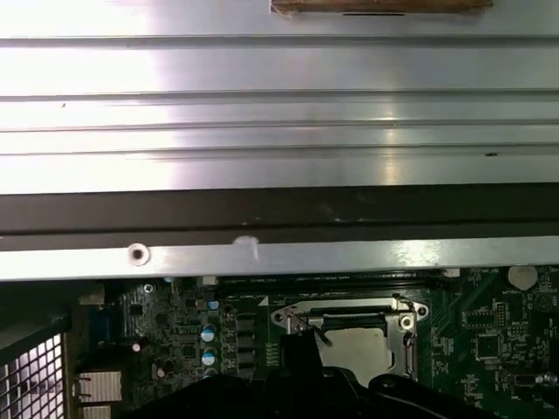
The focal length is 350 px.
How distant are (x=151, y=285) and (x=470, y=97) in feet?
0.860

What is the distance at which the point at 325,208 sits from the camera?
7.3 cm

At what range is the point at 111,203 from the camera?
2.83 inches

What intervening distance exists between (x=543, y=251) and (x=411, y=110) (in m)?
0.201

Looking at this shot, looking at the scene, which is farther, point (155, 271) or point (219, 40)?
point (219, 40)

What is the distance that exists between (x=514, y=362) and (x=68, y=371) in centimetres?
27.6

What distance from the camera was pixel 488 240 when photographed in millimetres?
76

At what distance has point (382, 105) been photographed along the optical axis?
0.253 m

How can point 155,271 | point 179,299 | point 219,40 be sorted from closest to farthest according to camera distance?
point 155,271 → point 179,299 → point 219,40

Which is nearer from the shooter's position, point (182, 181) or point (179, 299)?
point (179, 299)

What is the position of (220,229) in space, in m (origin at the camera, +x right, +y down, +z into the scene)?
(-0.012, 0.003, 0.074)

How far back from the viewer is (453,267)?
0.076 metres

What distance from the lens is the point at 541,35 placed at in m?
0.254

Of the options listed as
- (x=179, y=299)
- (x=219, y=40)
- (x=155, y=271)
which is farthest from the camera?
(x=219, y=40)

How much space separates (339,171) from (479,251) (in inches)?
7.33

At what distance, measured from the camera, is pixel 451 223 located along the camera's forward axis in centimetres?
7.5

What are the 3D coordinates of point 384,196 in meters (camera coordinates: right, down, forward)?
(0.023, -0.003, 0.073)

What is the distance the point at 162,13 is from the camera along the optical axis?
0.241m

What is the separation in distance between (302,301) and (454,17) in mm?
231

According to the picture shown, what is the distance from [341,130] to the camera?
255mm

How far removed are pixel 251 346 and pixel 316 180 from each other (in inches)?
4.86

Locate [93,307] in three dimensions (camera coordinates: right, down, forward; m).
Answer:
(-0.112, 0.057, 0.209)

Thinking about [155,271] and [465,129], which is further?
[465,129]
